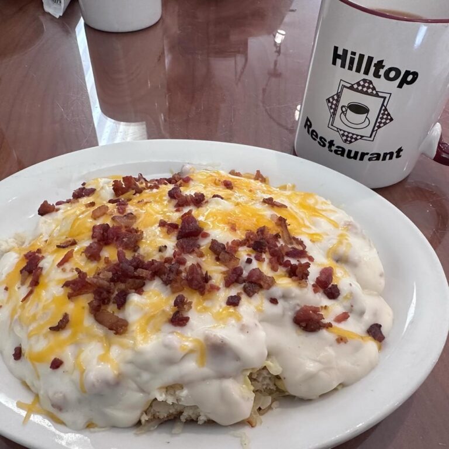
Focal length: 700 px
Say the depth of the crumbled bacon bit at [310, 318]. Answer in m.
About 0.356 m

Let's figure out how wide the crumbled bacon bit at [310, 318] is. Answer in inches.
About 0.5 in

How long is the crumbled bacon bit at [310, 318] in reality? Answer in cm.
About 2.0 cm

